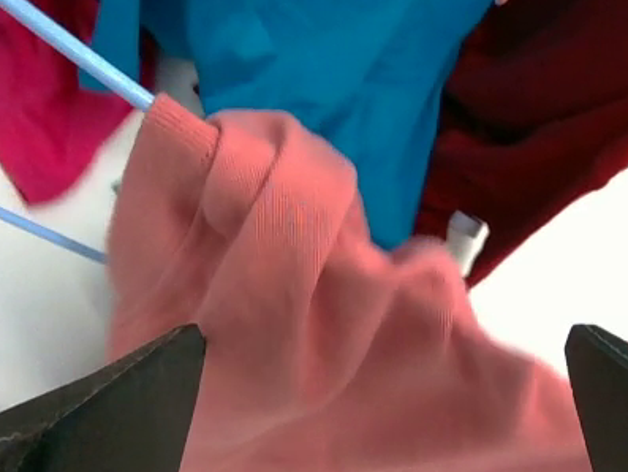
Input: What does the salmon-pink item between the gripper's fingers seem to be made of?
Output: Soft, finely ribbed fabric
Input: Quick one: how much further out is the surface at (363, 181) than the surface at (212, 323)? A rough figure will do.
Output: by 12 in
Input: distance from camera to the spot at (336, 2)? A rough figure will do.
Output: About 19 in from the camera.
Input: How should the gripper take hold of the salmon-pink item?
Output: Pinch a raised fold gently
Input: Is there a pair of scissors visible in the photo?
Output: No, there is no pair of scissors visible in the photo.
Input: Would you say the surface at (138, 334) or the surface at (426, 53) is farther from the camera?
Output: The surface at (426, 53) lies farther out.
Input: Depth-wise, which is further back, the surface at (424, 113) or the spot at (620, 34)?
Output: It's the surface at (424, 113).
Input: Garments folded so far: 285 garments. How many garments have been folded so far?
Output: So far, 285 garments have been folded.
